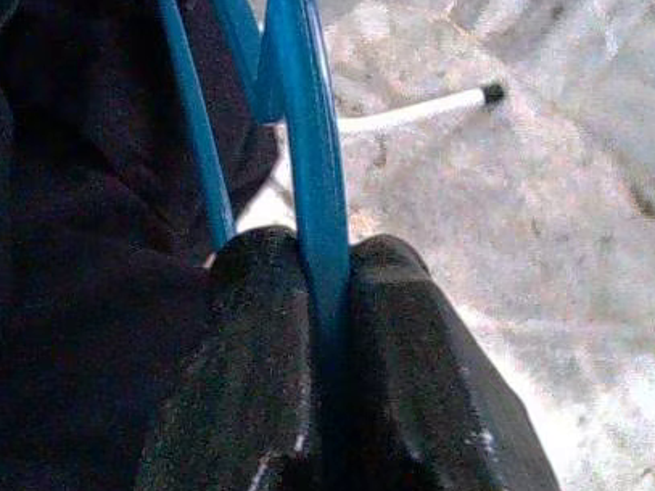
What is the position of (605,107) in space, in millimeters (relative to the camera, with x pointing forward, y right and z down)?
(908, 377, -188)

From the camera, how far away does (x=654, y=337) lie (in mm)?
779

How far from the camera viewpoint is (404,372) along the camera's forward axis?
66mm

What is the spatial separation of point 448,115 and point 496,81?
8.8 cm

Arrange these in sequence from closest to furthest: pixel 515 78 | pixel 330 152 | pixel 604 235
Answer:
pixel 330 152 < pixel 604 235 < pixel 515 78

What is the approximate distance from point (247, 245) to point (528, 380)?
0.816m

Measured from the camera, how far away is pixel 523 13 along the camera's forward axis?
41.01 inches

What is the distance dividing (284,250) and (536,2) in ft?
3.545

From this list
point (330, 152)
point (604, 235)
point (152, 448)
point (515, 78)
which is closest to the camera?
point (152, 448)

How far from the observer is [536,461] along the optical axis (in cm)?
6.3

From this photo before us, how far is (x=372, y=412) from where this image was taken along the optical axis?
0.220 feet

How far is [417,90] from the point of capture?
1.111m

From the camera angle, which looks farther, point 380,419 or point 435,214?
point 435,214

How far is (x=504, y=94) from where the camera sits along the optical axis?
1008 millimetres

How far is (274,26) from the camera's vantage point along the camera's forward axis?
0.086 meters

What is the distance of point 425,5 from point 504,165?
39.1 cm

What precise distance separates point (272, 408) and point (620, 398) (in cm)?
80.8

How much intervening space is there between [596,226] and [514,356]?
0.197 meters

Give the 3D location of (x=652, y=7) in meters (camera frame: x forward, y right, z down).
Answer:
(0.922, 0.447, -0.329)

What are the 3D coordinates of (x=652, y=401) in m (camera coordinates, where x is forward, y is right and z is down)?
(0.757, 0.363, 0.175)

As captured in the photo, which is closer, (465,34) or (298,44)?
(298,44)

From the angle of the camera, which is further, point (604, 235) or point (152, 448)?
point (604, 235)

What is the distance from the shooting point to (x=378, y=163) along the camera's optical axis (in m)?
1.104
